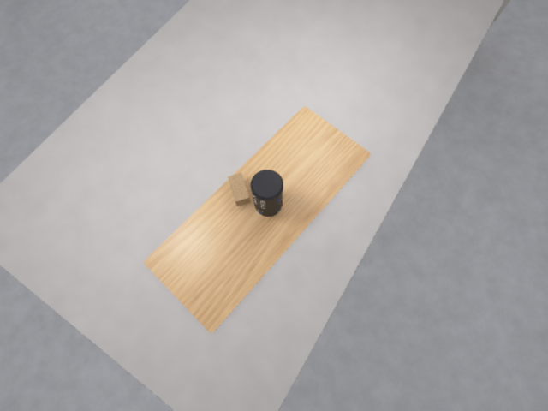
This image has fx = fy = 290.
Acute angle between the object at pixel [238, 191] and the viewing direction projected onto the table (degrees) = 16
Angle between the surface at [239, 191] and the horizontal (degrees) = 0
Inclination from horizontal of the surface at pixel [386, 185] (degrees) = 0
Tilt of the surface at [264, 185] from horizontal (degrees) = 0
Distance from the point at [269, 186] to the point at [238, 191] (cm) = 11.7
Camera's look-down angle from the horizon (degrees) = 71
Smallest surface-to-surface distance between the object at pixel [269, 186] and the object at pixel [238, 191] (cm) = 1.0
